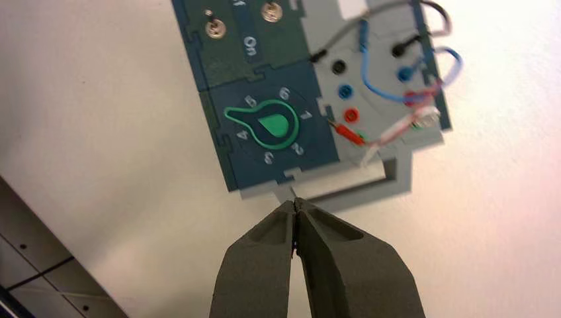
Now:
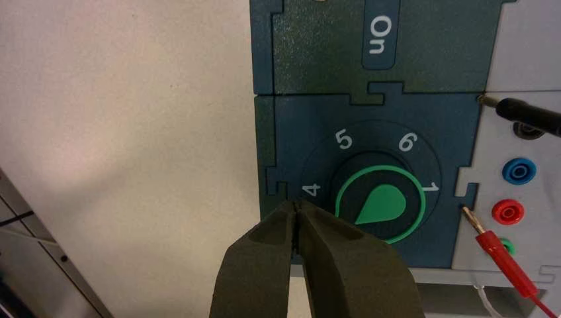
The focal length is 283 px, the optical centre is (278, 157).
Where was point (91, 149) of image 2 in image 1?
[104, 180]
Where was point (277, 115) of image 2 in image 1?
[212, 98]
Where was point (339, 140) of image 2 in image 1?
[249, 102]
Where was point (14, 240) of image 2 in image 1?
[40, 300]
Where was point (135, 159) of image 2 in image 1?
[137, 179]
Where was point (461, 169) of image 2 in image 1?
[317, 99]
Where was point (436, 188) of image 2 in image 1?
[310, 114]
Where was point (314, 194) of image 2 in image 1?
[245, 138]
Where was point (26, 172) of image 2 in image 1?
[57, 213]
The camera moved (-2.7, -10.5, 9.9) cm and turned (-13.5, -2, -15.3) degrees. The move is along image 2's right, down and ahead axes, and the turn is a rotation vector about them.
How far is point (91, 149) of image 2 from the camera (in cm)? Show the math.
Same point in image 1: (104, 180)
Lens distortion: small
With the camera's turn undone = (104, 180) rotated by (13.5, 2, 15.3) degrees = (122, 68)
Parallax in y = 68 − 149 = -81 px
Pixels from centre = 68 − 157 = -89 px
Depth = (focal length × move down − pixels from centre × move ahead) / parallax = (283 × (-10.5) − (-89) × 9.9) / (-81) = (-2971.5 − (-881.1)) / (-81) = -2090.4 / (-81) = 25.8 cm
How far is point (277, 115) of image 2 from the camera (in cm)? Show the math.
Same point in image 1: (212, 98)
Lens distortion: small
With the camera's turn undone = (212, 98) rotated by (13.5, 2, 15.3) degrees = (246, 9)
Parallax in y = 9 − 115 = -106 px
Pixels from centre = 9 − 157 = -148 px
Depth = (focal length × move down − pixels from centre × move ahead) / parallax = (283 × (-10.5) − (-148) × 9.9) / (-106) = (-2971.5 − (-1465.2)) / (-106) = -1506.3 / (-106) = 14.2 cm
